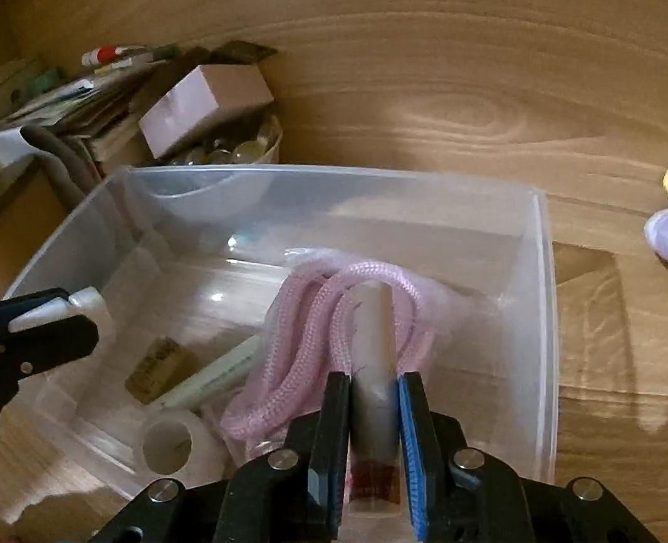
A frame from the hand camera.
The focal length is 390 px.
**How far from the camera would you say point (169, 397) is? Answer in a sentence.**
Measured from the camera, point (169, 397) is 6.7 in away.

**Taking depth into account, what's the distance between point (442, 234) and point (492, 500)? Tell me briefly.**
Straight-line distance, point (442, 234) to point (492, 500): 5.5 in.

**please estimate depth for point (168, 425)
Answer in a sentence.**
The z-distance from the camera to point (168, 425) is 6.1 in.

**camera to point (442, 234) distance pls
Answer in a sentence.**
The scene depth at point (442, 234) is 7.1 in.

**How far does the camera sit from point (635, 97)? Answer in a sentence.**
The distance between the lens and point (635, 97) is 7.0 in.

